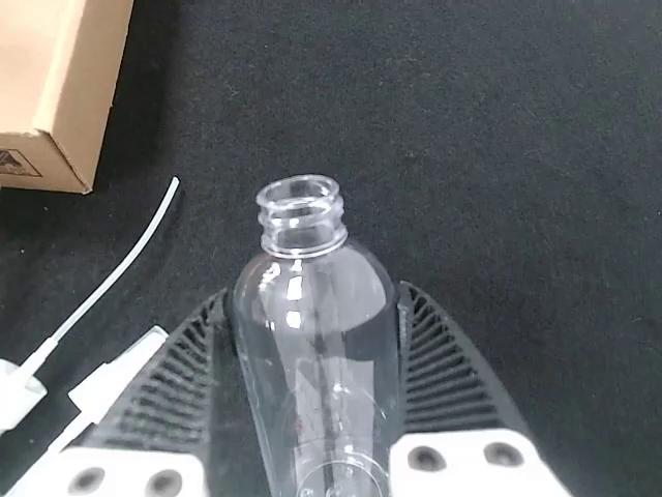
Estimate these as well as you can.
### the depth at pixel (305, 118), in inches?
About 10.0 in

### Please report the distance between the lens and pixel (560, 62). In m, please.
About 0.292 m

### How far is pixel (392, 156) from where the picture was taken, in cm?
About 25.2 cm

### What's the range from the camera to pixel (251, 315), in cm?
About 11.6 cm

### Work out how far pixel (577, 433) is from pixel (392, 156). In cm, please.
About 15.8 cm

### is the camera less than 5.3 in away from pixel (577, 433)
No

